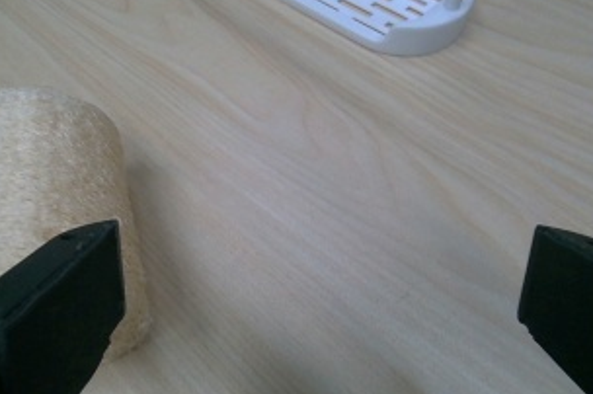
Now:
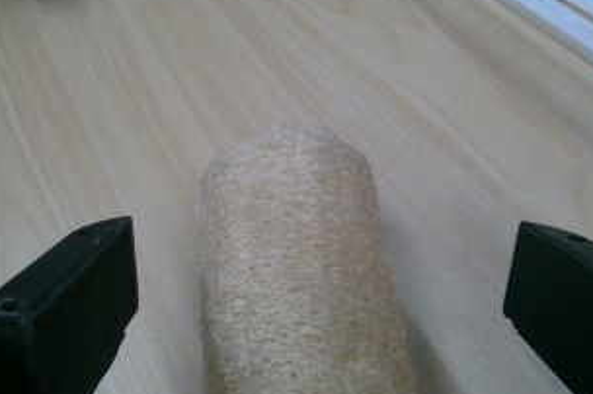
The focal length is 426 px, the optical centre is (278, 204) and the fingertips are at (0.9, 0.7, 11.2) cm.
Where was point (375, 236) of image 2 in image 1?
[110, 166]
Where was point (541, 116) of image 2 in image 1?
[280, 66]
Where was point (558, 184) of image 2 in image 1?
[289, 112]
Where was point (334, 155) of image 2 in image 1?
[53, 103]
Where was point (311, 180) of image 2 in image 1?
[27, 121]
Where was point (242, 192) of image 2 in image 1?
out of view
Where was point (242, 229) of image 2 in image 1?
out of view
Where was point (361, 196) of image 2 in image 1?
[83, 131]
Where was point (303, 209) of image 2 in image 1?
[19, 142]
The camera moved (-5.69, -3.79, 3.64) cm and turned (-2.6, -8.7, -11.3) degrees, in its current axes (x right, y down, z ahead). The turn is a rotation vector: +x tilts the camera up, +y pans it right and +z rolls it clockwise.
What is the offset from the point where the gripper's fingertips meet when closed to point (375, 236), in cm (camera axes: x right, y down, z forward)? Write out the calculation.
In image 1: (110, 166)
Lens distortion: small
Without the rotation = (110, 166) rotated by (2.6, 8.7, 11.3) degrees = (192, 124)
Disparity in x = 192 − 375 = -183 px
Pixels from centre = 192 − 278 = -86 px
Depth = (focal length × move right − pixels from centre × move ahead) / disparity = (426 × (-5.69) − (-86) × 3.64) / (-183) = (-2423.94 − (-313.04)) / (-183) = -2110.9 / (-183) = 11.5 cm
Right of the camera = (x − centre x) × depth / focal length = (375 − 278) × 11.5 / 426 = 2.6 cm
Down from the camera = (y − centre y) × depth / focal length = (236 − 204) × 11.5 / 426 = 0.9 cm
From the fingertips = (right, down, depth) − fingertips = (2.6, 0.9, 11.5) − (0.9, 0.7, 11.2) = (1.7, 0.2, 0.3) cm
Between the fingers? yes
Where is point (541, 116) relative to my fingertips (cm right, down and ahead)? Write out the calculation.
In image 1: (280, 66)
Lens distortion: small
Without the rotation = (280, 66) rotated by (2.6, 8.7, 11.3) degrees = (375, 51)
Disparity in x = 375 − 541 = -166 px
Pixels from centre = 375 − 278 = 97 px
Depth = (focal length × move right − pixels from centre × move ahead) / disparity = (426 × (-5.69) − 97 × 3.64) / (-166) = (-2423.94 − 353.08) / (-166) = -2777.02 / (-166) = 16.7 cm
Right of the camera = (x − centre x) × depth / focal length = (541 − 278) × 16.7 / 426 = 10.3 cm
Down from the camera = (y − centre y) × depth / focal length = (116 − 204) × 16.7 / 426 = -3.4 cm
From the fingertips = (right, down, depth) − fingertips = (10.3, -3.4, 16.7) − (0.9, 0.7, 11.2) = (9.4, -4.1, 5.5) cm
Between the fingers? no
